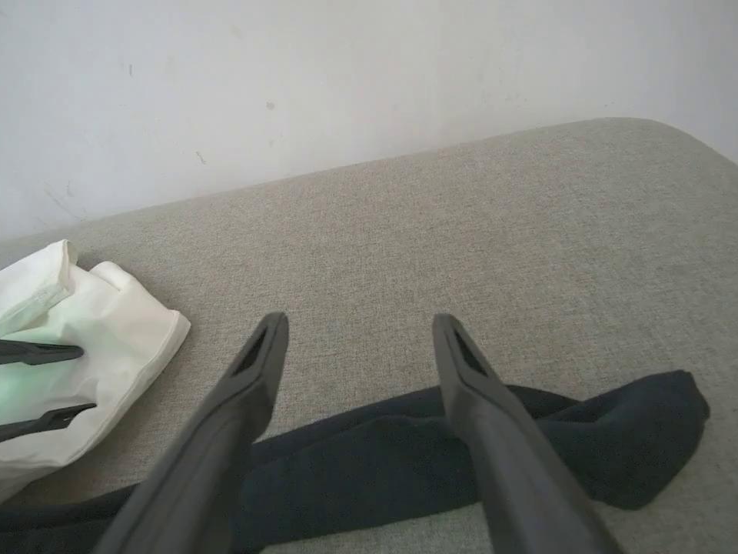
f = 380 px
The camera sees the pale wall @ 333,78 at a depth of 46.4 cm.
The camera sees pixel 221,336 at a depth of 24.9 cm.
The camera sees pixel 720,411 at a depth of 17.2 cm.
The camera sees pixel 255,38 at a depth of 43.1 cm.
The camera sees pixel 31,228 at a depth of 61.4 cm.
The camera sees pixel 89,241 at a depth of 39.4 cm.
